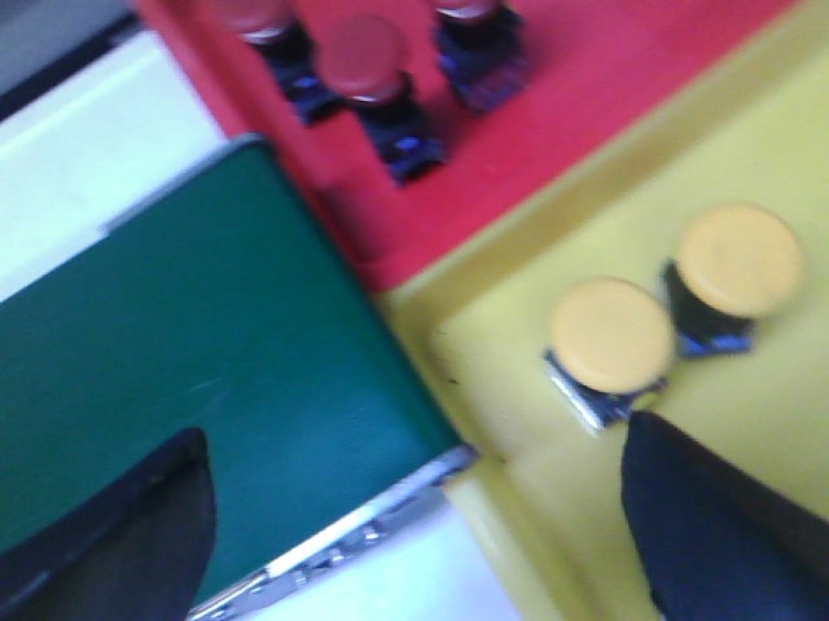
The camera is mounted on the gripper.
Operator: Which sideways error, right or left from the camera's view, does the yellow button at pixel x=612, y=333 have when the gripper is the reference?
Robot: right
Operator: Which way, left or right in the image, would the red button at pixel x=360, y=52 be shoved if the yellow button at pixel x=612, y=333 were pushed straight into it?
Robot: left
